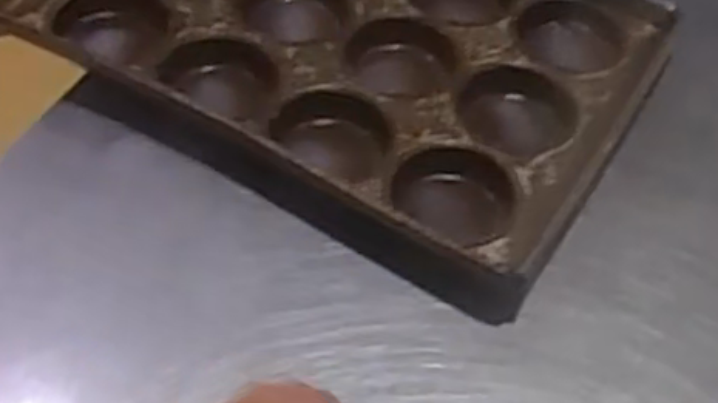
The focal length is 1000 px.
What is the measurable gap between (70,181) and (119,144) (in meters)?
0.055

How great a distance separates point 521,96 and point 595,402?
1.025 feet

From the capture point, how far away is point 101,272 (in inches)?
31.53

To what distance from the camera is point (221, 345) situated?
76.0cm

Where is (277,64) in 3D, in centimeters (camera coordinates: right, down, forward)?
(-7.6, -12.8, 93.0)

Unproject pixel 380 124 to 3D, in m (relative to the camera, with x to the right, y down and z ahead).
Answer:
(0.020, -0.070, 0.895)

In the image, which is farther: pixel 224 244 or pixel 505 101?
pixel 505 101

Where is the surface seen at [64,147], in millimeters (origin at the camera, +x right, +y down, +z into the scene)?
(-260, -48, 893)

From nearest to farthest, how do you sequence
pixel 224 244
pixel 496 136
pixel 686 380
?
pixel 686 380
pixel 224 244
pixel 496 136

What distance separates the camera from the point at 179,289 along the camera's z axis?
0.794m

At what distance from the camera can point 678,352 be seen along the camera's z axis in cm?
75.9

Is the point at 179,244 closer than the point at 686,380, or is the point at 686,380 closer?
the point at 686,380

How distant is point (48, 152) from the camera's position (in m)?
0.886

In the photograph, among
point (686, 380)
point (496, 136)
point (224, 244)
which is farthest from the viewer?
point (496, 136)

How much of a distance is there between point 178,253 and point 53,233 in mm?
105

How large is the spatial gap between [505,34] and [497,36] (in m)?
0.020

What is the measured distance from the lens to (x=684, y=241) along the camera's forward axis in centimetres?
83.4

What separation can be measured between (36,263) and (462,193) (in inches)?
13.90

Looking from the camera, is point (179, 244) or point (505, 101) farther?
point (505, 101)

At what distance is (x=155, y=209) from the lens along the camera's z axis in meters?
0.851

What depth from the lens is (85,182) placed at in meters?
0.870

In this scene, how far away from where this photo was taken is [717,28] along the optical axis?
1.096m

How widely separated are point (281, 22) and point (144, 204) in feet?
0.915
